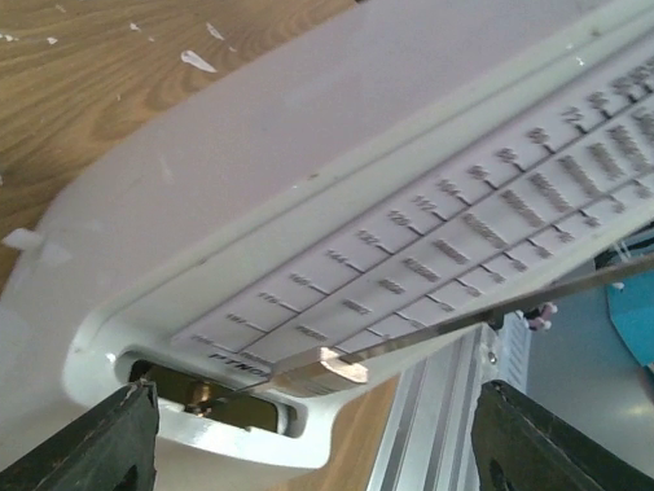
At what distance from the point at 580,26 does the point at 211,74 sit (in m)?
0.230

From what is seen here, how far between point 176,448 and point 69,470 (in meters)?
0.057

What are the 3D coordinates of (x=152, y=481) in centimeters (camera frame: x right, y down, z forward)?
(-3.2, 4.3, 9.2)

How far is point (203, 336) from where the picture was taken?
4.47 inches

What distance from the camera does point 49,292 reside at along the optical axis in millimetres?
124

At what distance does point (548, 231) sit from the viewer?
0.107 metres

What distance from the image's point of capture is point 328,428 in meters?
0.149

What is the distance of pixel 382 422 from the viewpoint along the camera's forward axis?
27.0cm

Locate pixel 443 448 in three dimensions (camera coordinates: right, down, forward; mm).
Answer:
(68, 118, 301)

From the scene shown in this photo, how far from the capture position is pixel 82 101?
0.209 m

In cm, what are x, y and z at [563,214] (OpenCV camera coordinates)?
(4.9, -0.6, 10.5)

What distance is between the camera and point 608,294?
71.8 cm

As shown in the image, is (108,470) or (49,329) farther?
(49,329)

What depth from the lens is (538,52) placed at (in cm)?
8.5

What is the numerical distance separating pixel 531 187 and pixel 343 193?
3.7 centimetres

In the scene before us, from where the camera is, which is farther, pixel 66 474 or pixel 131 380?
pixel 131 380

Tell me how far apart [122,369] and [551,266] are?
9.8cm

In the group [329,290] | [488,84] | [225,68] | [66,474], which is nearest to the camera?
[66,474]

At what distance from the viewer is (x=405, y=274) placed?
0.108 m

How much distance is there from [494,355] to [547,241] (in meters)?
0.304

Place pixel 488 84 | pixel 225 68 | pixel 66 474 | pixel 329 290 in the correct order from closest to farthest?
1. pixel 66 474
2. pixel 488 84
3. pixel 329 290
4. pixel 225 68
